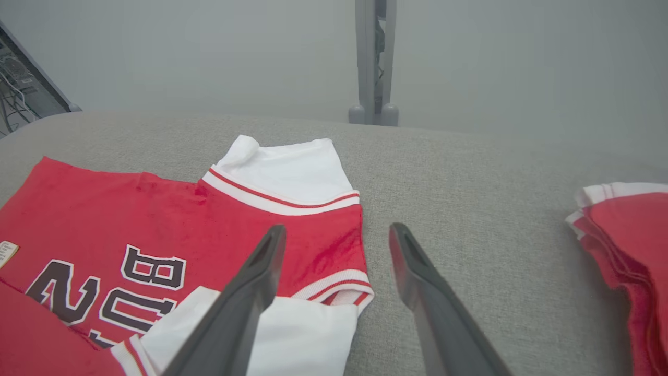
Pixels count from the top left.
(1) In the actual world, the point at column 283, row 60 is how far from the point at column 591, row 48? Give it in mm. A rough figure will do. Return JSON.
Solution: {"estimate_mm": 563}
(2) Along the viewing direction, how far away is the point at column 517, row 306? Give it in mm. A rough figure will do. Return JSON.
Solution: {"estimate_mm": 169}
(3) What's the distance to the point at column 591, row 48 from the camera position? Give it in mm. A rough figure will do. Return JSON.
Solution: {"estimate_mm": 405}
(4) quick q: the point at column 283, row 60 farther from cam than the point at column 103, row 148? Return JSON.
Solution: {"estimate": true}
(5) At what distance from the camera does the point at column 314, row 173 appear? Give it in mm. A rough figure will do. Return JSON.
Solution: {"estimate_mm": 263}
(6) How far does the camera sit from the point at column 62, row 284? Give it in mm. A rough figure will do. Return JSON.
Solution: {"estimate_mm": 202}
